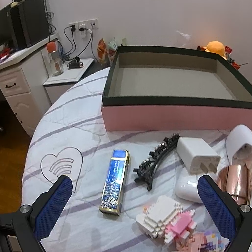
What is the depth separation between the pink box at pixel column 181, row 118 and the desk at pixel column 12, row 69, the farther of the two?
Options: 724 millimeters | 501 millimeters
501 millimeters
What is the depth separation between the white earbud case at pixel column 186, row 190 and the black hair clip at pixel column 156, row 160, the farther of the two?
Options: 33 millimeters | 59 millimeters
33 millimeters
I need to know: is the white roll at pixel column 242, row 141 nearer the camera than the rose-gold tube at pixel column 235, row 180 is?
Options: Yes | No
No
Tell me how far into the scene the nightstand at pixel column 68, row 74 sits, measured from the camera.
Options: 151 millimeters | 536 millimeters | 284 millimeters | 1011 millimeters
1011 millimeters
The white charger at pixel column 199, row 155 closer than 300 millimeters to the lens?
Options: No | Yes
Yes
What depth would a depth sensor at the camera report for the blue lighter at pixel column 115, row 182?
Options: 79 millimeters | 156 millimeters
156 millimeters
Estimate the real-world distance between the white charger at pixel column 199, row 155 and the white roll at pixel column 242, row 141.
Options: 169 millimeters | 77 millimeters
77 millimeters
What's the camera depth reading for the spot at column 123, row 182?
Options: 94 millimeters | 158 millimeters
158 millimeters
